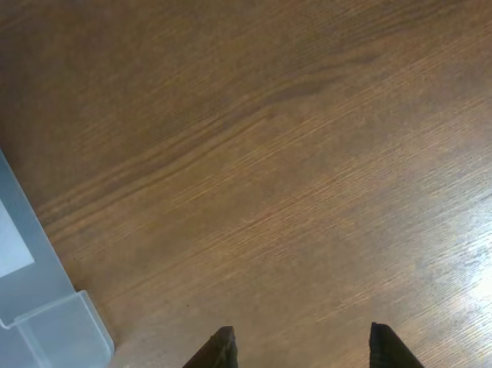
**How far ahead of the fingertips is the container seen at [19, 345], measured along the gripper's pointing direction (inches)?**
7.6

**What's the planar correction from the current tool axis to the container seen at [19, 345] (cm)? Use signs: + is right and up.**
(-25.9, -19.2)

